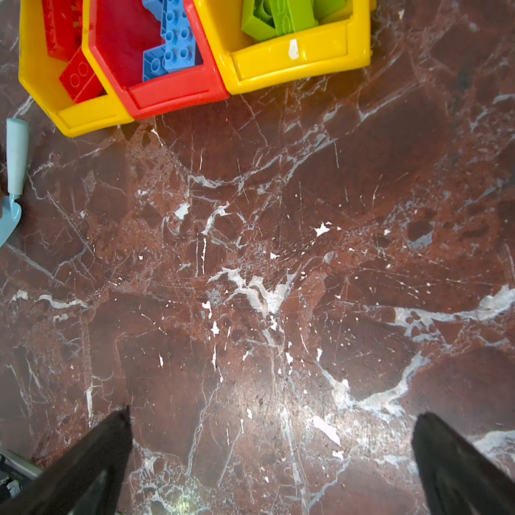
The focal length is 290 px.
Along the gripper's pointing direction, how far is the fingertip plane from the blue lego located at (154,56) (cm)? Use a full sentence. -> The fingertips would come level with the blue lego located at (154,56) after a forward move of 30.2 centimeters.
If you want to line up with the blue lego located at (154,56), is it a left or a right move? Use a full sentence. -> To grasp the blue lego located at (154,56), the jaws have to slide left.
